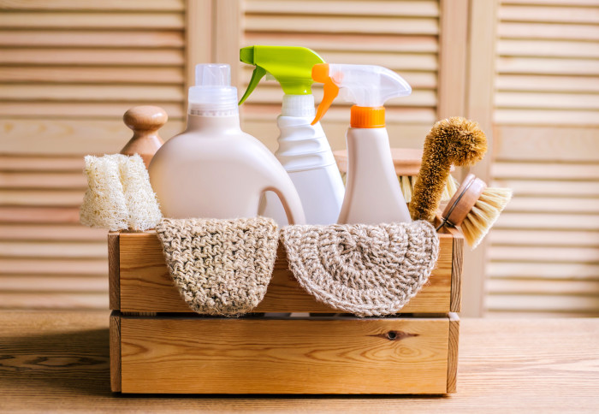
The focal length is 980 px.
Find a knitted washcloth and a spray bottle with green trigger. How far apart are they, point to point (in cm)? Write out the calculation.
Knitted washcloth: pixel (362, 263), depth ≈ 83.7 cm
Spray bottle with green trigger: pixel (298, 133), depth ≈ 90.0 cm
Offset in the image plane ≈ 12.7 cm
Depth offset = 90.0 - 83.7 = 6.3 cm
Total distance = sqrt(offset in the image plane^2 + depth offset^2) = sqrt(12.7^2 + 6.3^2) = 14.2 cm
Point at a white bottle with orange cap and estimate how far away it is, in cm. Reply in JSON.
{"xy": [365, 140], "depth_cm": 85.3}
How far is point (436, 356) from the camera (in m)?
0.867
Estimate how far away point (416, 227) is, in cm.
84.7
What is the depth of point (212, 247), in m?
0.826
